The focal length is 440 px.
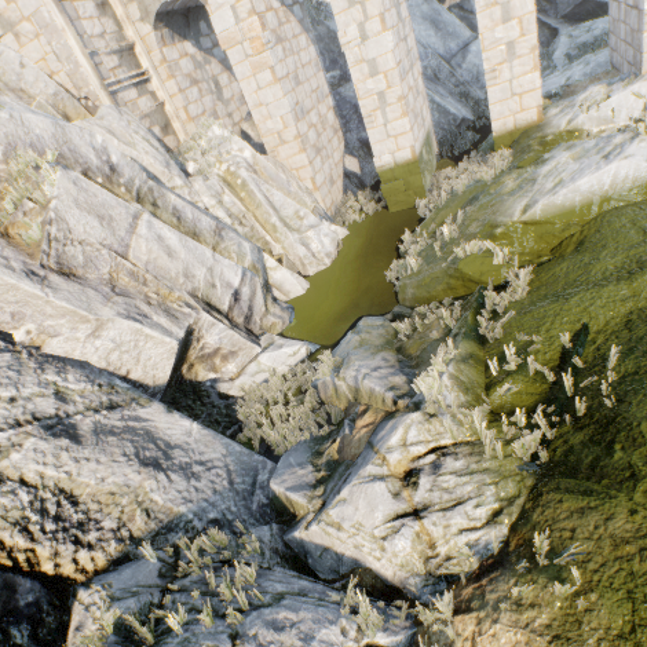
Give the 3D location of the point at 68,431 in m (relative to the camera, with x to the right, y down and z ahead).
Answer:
(-3.43, 1.46, 5.67)

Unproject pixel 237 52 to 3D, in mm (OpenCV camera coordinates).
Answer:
(-2290, -7047, 11978)

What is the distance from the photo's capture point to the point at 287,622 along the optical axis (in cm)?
392

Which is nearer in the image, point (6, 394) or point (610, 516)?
point (610, 516)

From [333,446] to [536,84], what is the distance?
31.5 ft

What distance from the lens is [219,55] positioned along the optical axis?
597 inches

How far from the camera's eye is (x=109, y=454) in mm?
5722

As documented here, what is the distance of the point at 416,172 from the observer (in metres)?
12.5

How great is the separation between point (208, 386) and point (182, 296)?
5.87 ft

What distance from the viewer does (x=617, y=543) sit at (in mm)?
3783

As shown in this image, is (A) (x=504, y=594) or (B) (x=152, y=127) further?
(B) (x=152, y=127)

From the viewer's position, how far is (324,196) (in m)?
13.9

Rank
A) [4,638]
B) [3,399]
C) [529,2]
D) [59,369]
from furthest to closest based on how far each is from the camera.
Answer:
[529,2], [59,369], [3,399], [4,638]

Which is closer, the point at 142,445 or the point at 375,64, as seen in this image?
the point at 142,445

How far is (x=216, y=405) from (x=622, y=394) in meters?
6.23

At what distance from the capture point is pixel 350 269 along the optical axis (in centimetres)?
1157

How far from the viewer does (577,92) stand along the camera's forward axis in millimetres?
12885

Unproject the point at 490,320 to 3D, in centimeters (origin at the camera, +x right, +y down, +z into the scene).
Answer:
(246, -3, 664)

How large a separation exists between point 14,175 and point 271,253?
6.26 meters

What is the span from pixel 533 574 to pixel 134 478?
4748 millimetres

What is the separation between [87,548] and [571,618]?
4.96 meters

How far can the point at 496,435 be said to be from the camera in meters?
5.05

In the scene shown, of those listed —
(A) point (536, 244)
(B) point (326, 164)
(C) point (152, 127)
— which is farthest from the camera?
(B) point (326, 164)
